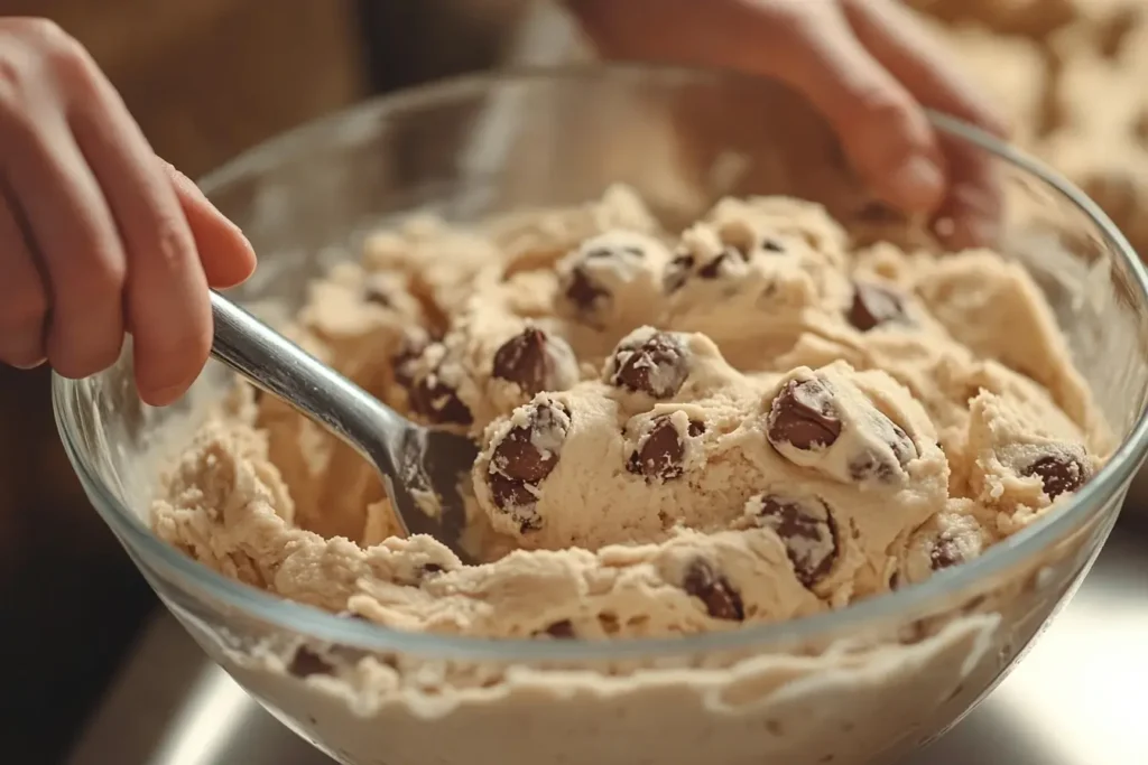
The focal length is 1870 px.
In this photo, does the pale cream dough at (649, 429) lie less than 60 cm from the point the shot was taken from? Yes or no? Yes.
Range to the metal spoon, in centimetres? 41.8 cm.
Please tell me the depth of the chocolate chip at (527, 462) as seen from the camera. (in centimetres) 39.1 cm.
Looking at this photo, what's the depth of the spoon handle, in centimetres? 41.0 cm.
